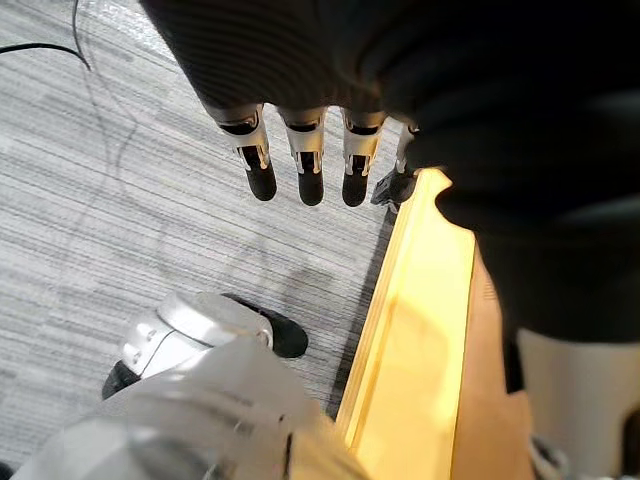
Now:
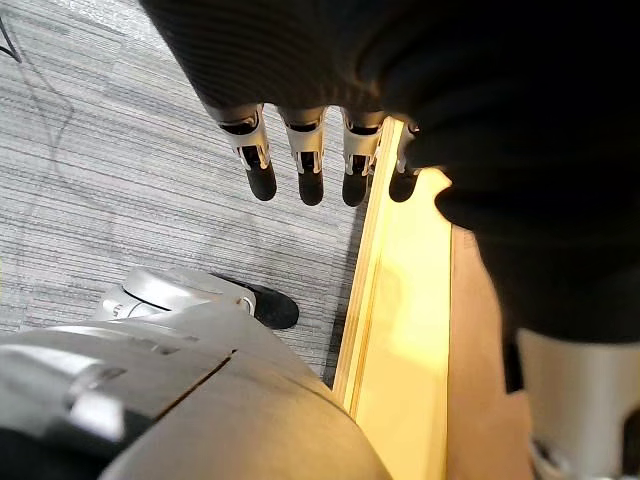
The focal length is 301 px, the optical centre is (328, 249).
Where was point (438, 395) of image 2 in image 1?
[444, 451]
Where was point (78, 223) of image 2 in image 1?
[113, 233]
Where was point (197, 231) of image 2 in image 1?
[221, 251]
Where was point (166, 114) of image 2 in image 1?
[209, 141]
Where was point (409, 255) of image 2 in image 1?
[425, 300]
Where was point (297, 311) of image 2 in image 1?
[306, 341]
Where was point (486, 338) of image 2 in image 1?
[499, 397]
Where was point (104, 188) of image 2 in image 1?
[142, 203]
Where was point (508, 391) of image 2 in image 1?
on the gripper
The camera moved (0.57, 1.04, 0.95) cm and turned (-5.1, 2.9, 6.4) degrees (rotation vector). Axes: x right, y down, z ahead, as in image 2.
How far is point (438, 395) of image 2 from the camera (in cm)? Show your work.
Match in image 1: (444, 451)
Lens distortion: small
Without the rotation = (444, 451) rotated by (5.1, -2.9, -6.4) degrees = (440, 399)
Parallax in y = 399 - 395 = 4 px, too small to triangulate
Estimated depth ~ 42.0 cm
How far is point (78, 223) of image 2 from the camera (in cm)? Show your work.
Match in image 1: (113, 233)
Lens distortion: small
Without the rotation = (113, 233) rotated by (5.1, -2.9, -6.4) degrees = (86, 231)
Parallax in x = 86 - 78 = 8 px, too small to triangulate
Estimated depth ~ 49.8 cm
